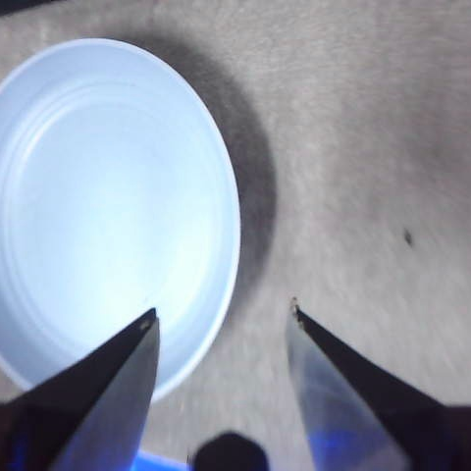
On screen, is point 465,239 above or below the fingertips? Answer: above
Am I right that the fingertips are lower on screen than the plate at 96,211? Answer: yep
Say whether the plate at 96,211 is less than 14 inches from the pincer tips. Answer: yep
